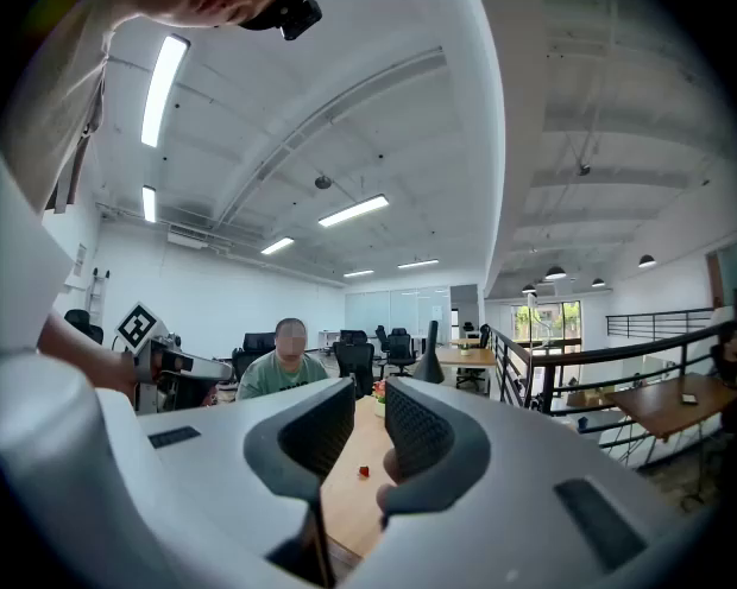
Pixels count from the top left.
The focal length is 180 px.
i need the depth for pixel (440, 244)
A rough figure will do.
5.4m
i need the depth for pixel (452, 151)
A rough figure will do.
2.1m
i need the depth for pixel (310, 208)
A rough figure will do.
3.6m
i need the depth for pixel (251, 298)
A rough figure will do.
4.6m
